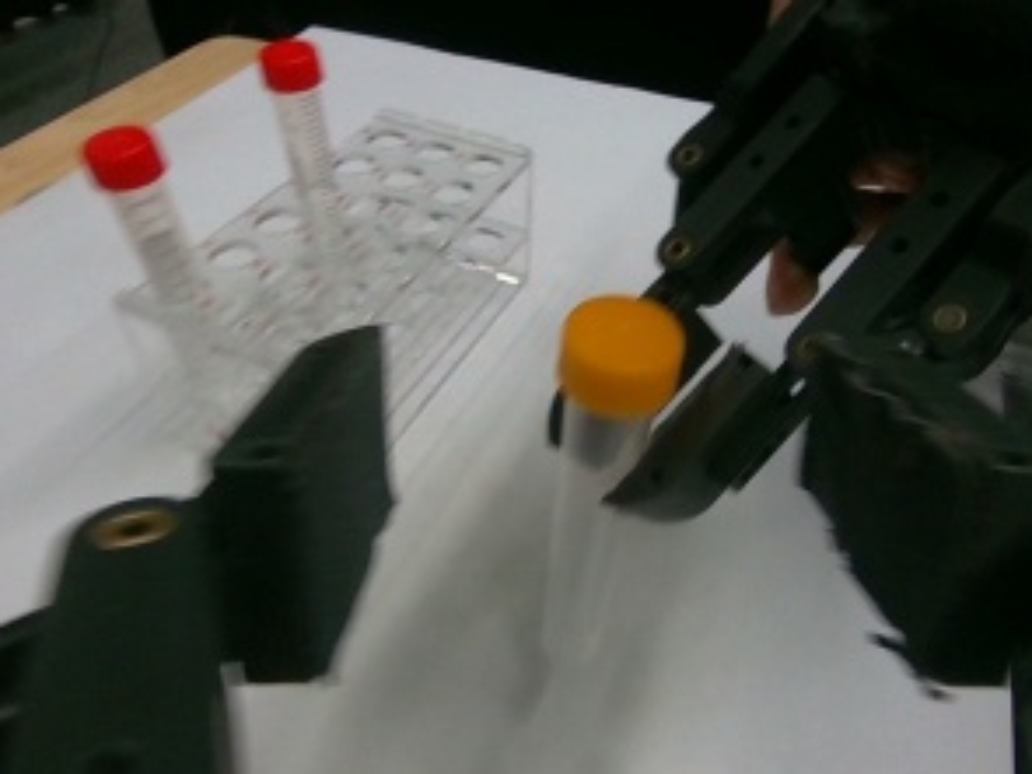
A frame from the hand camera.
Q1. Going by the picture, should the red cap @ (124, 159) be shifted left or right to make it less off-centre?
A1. right

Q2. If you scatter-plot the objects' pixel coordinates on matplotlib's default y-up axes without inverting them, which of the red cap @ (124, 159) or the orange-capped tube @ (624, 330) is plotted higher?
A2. the orange-capped tube

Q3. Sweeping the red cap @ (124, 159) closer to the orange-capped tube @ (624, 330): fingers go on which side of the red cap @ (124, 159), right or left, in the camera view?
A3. left

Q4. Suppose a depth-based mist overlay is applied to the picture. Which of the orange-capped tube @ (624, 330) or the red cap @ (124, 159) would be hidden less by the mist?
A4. the orange-capped tube

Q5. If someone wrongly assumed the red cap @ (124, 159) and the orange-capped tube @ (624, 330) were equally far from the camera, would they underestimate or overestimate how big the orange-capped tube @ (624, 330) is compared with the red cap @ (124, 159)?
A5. overestimate

